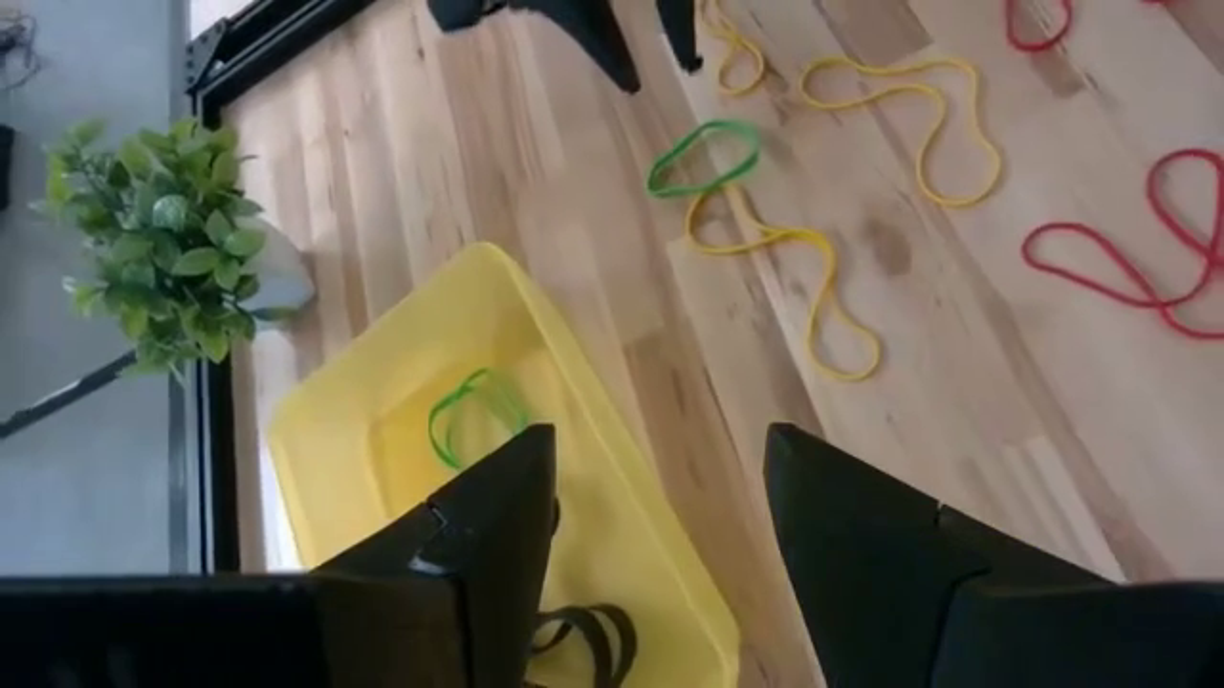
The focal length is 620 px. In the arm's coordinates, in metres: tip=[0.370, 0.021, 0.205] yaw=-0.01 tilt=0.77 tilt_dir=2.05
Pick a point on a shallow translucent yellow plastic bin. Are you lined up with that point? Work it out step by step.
Shallow translucent yellow plastic bin: at (479, 322)
Going straight down, the gripper lands at: (828, 516)
Error right in the picture: about -0.195 m
Error up in the picture: about 0.122 m
Picture right, in the arm's axes = (cos(yaw), sin(yaw)) = (cos(-0.01), sin(-0.01)) = (1.000, -0.010)
Picture up, in the arm's axes = (-sin(yaw), cos(yaw)) = (0.010, 1.000)
Move = error right * picture right + error up * picture up = -0.195 * (1.000, -0.010) + 0.122 * (0.010, 1.000) = (-0.194, 0.124) m
New position = tip + move = (0.370, 0.021) + (-0.194, 0.124) = (0.176, 0.145) m
Distance to move = sqrt((-0.194)^2 + 0.124^2) = 0.230 m
Lined up (within 0.02 m)? 0.230 >= 0.02, so no
